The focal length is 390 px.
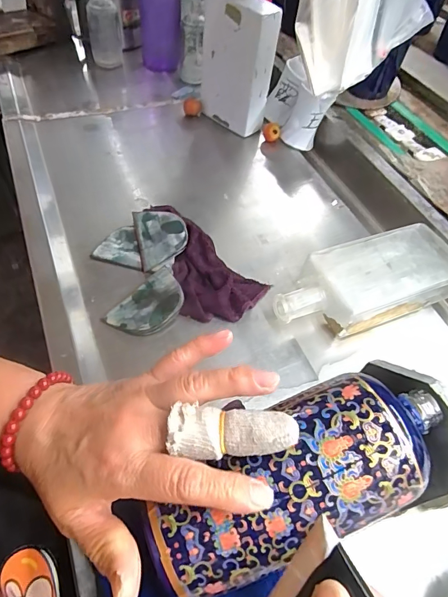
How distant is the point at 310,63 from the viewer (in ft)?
1.436

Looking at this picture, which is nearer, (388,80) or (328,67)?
(328,67)

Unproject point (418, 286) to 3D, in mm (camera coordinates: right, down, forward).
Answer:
(210, -13, 429)

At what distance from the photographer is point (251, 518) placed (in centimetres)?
20.9

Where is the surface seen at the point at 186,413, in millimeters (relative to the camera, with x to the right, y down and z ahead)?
(-20, 62, 211)

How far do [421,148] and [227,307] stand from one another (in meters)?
0.464

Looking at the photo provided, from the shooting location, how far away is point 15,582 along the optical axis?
25.4cm

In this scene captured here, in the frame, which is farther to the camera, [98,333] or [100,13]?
[100,13]

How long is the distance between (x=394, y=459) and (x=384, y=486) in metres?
0.015

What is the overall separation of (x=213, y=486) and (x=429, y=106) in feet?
2.557

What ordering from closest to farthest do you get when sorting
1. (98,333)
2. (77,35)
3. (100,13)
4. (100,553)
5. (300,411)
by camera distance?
(100,553)
(300,411)
(98,333)
(100,13)
(77,35)

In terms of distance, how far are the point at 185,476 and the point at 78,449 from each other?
64mm

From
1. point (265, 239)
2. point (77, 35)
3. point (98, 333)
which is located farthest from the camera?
point (77, 35)

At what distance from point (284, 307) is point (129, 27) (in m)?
0.675

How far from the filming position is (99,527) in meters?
0.205

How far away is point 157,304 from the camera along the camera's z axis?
415 millimetres

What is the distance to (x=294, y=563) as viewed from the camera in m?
0.208

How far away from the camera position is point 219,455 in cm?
20.9

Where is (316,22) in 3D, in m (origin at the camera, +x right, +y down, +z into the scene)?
(0.096, -0.287, 0.413)

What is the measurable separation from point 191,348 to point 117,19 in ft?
2.281

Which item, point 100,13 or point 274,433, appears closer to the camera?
point 274,433

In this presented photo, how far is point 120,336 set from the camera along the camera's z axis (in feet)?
1.350

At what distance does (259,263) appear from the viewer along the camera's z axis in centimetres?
48.5
